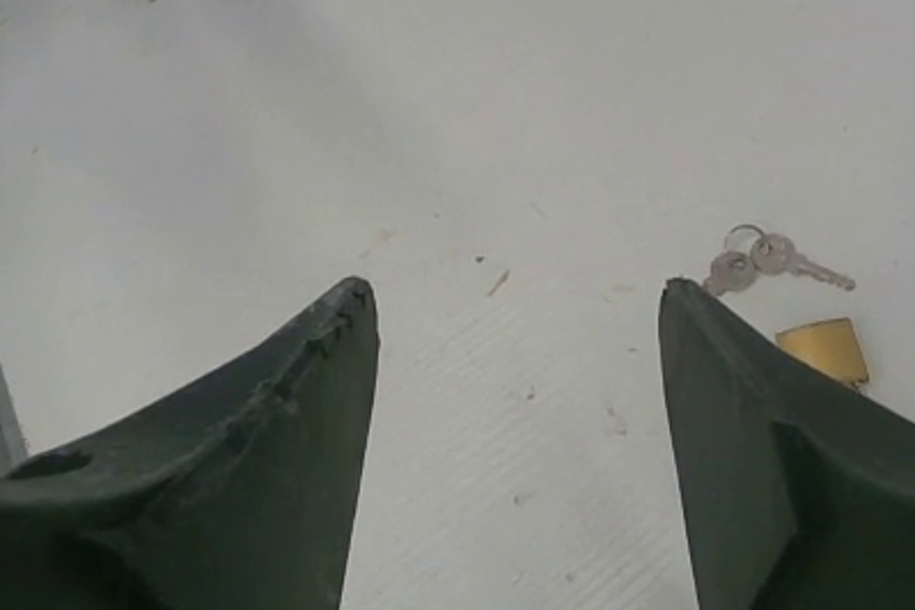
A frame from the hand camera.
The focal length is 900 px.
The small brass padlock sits 0.349m from the camera.
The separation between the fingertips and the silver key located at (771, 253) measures 0.259m.
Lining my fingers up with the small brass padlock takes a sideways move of 0.117m right.
